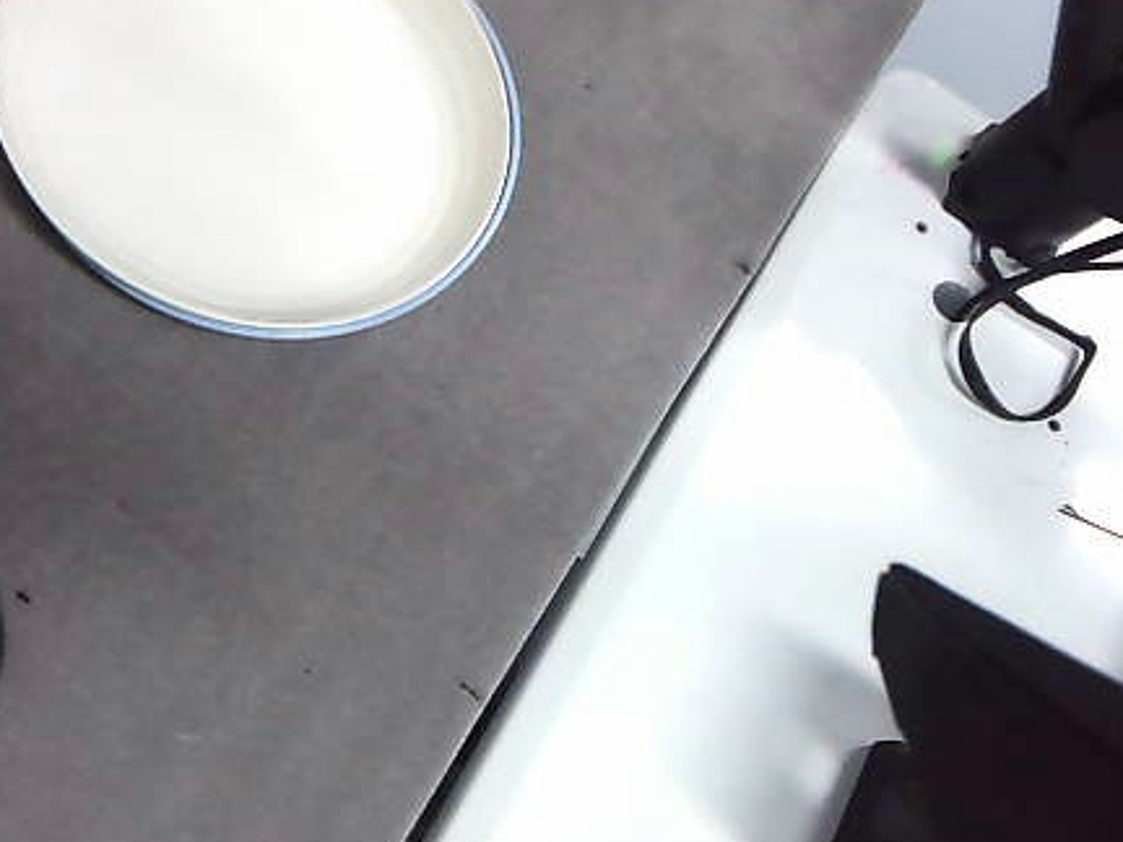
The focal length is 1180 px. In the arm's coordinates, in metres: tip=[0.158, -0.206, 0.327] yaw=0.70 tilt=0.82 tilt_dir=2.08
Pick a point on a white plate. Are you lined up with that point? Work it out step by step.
White plate: at (243, 89)
Where the gripper would land if lowered straight down: (272, 795)
Error right in the image ≈ -0.028 m
Error up in the image ≈ 0.267 m
Image right, in the arm's axes = (cos(yaw), sin(yaw)) = (cos(0.70), sin(0.70)) = (0.765, 0.644)
Image up, in the arm's axes = (-sin(yaw), cos(yaw)) = (-0.644, 0.765)
Move = error right × image right + error up × image up = -0.028 × (0.765, 0.644) + 0.267 × (-0.644, 0.765) = (-0.193, 0.186) m
Goal = tip + move = (0.158, -0.206) + (-0.193, 0.186) = (-0.035, -0.020) m
Distance to move = √((-0.193)² + 0.186²) = 0.268 m
Lined up (within 0.02 m)? 0.268 ≥ 0.02, so no
